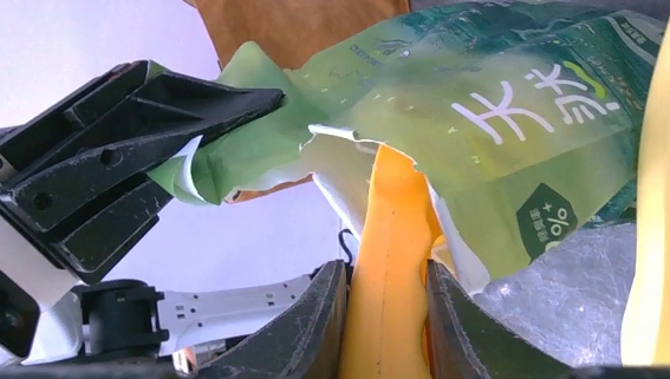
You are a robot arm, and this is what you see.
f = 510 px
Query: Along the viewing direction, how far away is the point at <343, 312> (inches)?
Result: Roughly 4.6 inches.
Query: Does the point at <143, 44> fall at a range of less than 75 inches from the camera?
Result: Yes.
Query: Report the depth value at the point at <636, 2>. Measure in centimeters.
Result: Roughly 32.0 centimeters.
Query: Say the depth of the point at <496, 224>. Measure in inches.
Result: Roughly 6.3 inches.
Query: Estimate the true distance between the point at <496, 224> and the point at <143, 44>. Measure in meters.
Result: Roughly 0.743 meters.
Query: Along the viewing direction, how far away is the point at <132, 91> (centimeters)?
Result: Roughly 27.5 centimeters.
